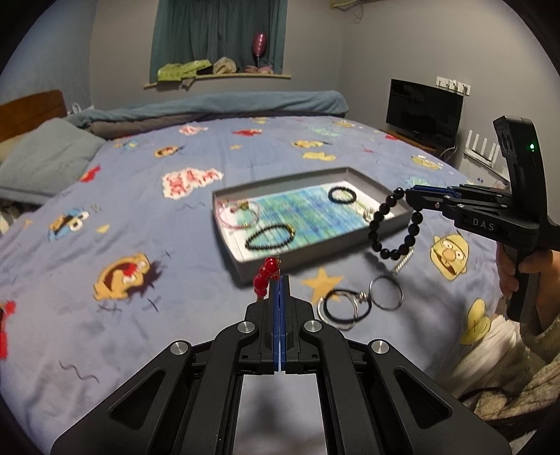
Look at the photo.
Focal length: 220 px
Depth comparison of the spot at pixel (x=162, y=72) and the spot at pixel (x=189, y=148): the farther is the spot at pixel (x=162, y=72).
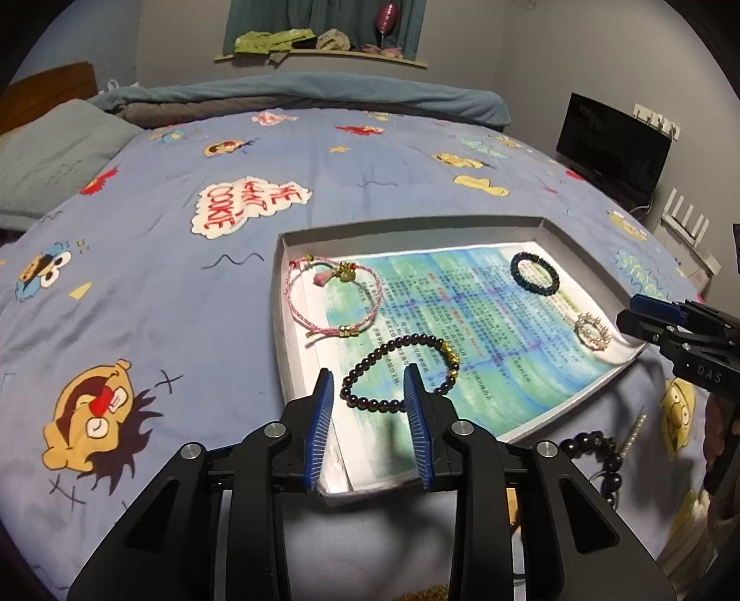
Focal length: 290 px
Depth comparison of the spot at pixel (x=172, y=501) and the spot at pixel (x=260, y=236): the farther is the spot at pixel (x=260, y=236).
